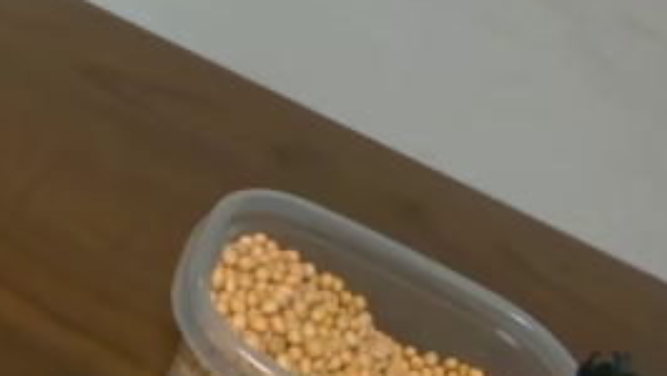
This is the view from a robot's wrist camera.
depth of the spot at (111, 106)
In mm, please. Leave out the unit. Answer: 485
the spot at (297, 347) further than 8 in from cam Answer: Yes
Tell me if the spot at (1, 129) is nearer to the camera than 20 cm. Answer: No
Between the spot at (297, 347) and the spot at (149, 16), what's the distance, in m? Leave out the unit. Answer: 0.378
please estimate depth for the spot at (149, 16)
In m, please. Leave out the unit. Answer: 0.598
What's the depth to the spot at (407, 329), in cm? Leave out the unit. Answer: 35.2
